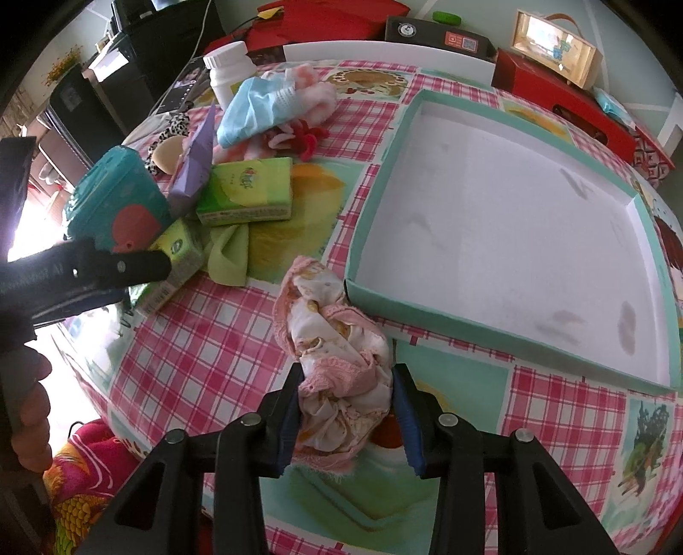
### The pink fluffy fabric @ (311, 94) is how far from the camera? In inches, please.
Approximately 7.2 inches.

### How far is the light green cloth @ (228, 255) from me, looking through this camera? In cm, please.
15.4 centimeters or so.

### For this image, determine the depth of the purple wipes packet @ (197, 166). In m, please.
Looks like 0.124 meters.

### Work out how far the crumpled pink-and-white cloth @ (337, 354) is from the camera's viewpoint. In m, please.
Estimated at 0.105 meters.

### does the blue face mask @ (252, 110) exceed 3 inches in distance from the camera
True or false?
true

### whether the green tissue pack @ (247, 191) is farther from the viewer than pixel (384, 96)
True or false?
false

